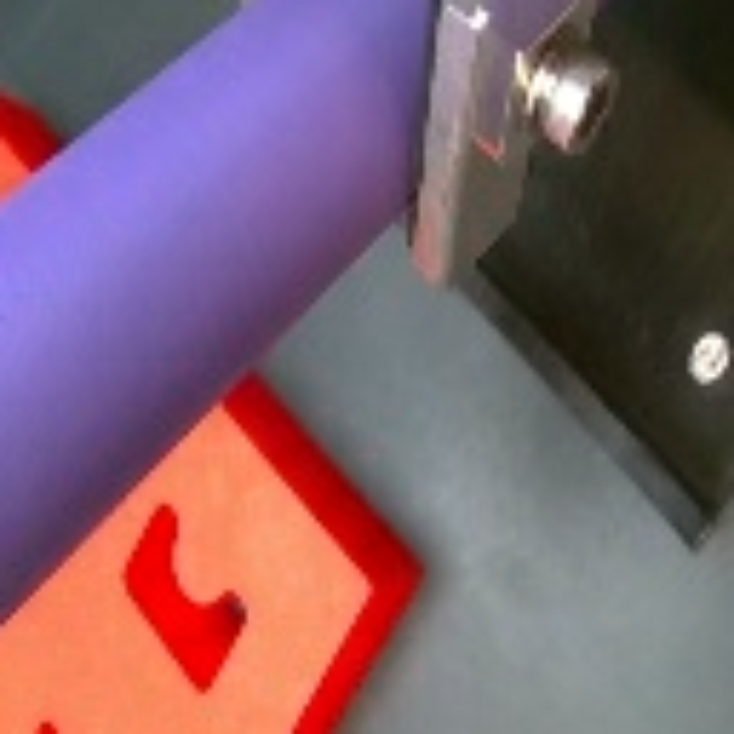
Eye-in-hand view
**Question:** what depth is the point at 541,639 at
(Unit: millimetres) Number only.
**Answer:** 290

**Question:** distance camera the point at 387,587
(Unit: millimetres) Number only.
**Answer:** 272

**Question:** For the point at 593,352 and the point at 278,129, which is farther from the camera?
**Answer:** point at 593,352

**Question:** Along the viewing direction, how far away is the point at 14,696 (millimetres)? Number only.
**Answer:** 303

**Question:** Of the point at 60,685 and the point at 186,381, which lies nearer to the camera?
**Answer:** point at 186,381

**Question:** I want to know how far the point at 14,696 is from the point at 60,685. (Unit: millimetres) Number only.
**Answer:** 20

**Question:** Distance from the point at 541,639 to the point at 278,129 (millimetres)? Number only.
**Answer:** 197

